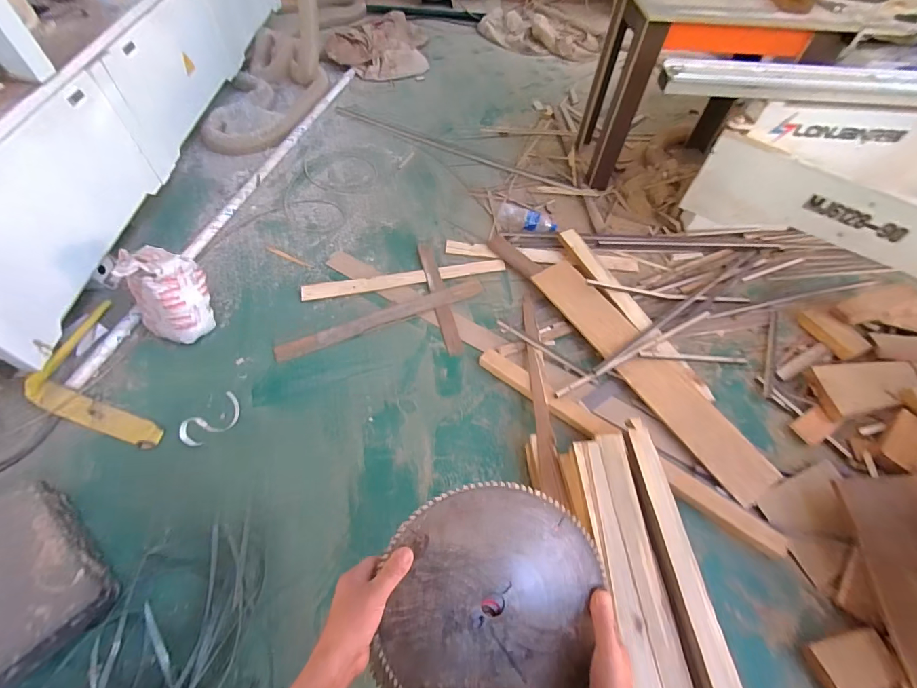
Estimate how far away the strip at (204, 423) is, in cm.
141.7
